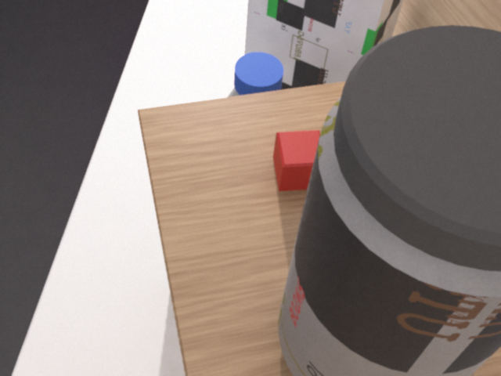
**Question:** dist the cube at x=294, y=158 to the point at x=116, y=370 in m?
**Answer:** 0.212 m

**Question:** Measure the straight-line distance from the point at x=311, y=54 to the point at x=373, y=59. In m, please.
**Answer:** 0.280 m

**Question:** What's the z-distance of the point at x=116, y=370 from the camera in m?
**Answer:** 0.416 m

